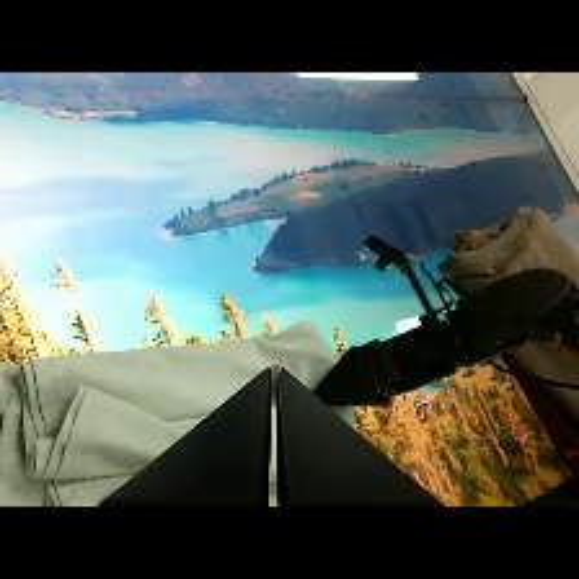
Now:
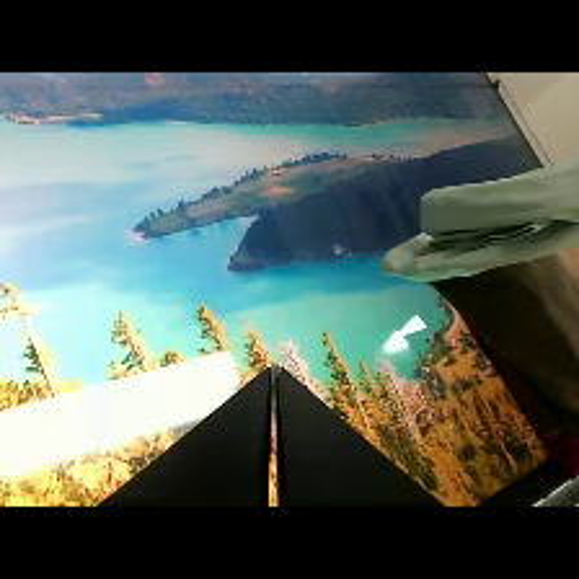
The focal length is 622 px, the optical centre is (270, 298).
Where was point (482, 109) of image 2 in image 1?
[510, 123]
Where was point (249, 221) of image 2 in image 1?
[276, 223]
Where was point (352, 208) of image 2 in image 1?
[378, 215]
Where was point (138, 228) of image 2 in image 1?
[168, 225]
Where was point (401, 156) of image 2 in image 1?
[429, 166]
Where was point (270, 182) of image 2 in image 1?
[298, 186]
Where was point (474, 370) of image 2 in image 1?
[492, 383]
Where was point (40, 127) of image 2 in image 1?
[78, 122]
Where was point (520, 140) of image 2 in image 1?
[551, 156]
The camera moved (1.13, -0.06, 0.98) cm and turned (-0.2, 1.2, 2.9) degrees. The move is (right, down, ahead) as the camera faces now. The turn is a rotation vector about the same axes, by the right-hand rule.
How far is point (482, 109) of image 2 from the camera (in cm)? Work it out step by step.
In image 1: (510, 123)
Lens distortion: small
Without the rotation = (510, 123) rotated by (0.2, -1.2, -2.9) degrees = (486, 110)
Shift in x = 486 - 482 = 4 px, too small to triangulate
Estimated depth ~ 102.0 cm
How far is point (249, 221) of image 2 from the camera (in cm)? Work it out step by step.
In image 1: (276, 223)
Lens distortion: small
Without the rotation = (276, 223) rotated by (0.2, -1.2, -2.9) degrees = (259, 221)
Shift in x = 259 - 249 = 10 px
Pixels from centre = 259 - 270 = -11 px
Depth = (focal length * move right - pixels from centre * move ahead) / shift = (622 * 1.13 - (-11) * 0.98) / 10 = (702.86 - (-10.78)) / 10 = 713.64 / 10 = 71.4 cm
